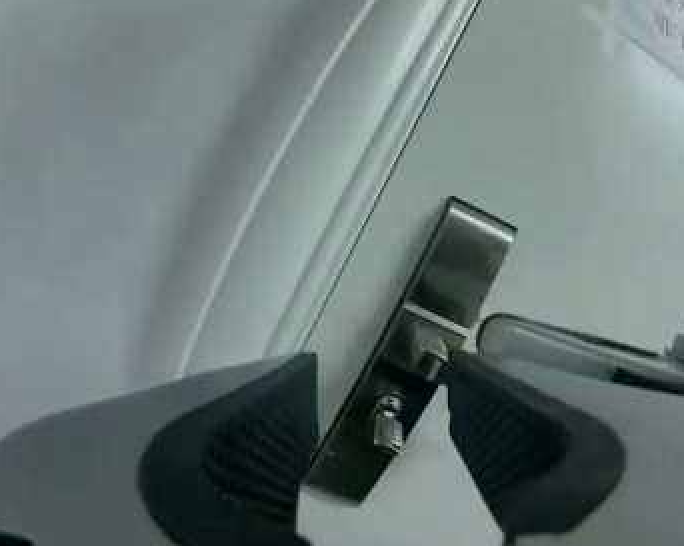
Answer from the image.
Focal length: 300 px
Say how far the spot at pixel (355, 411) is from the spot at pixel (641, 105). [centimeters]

~44.1 cm

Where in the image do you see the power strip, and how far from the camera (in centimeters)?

This photo doesn't show any power strip.

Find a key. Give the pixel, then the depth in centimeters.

(383, 425), 26.8 cm

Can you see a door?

Yep

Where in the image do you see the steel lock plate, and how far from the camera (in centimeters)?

(441, 311), 25.4 cm

